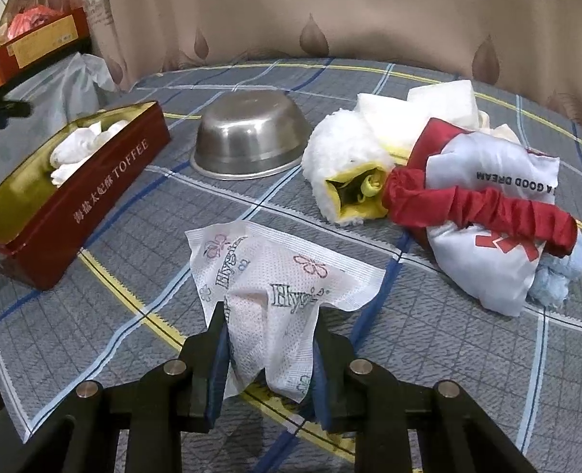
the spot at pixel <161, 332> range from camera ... 14 cm
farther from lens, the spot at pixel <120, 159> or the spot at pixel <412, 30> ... The spot at pixel <412, 30>
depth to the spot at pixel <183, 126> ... 34 cm
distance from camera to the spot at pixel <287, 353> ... 11 cm
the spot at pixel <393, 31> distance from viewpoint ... 36 cm
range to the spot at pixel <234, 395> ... 12 cm
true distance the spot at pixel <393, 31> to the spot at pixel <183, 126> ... 35 cm
